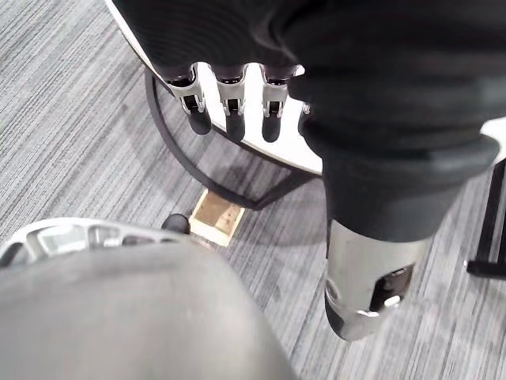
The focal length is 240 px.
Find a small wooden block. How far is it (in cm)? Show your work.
Position in the image: (217, 215)
Edge pixels: (195, 209), (235, 229)
Size in pixels = √((235 - 195)² + (229 - 209)²) = 45 px
True size ≈ 11.4 cm
Distance from the camera = focal length · true size / size in pixels = 240 · 11.4 / 45 = 60.8 cm
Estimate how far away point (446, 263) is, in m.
0.672
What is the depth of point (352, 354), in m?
0.581
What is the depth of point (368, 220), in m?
0.071
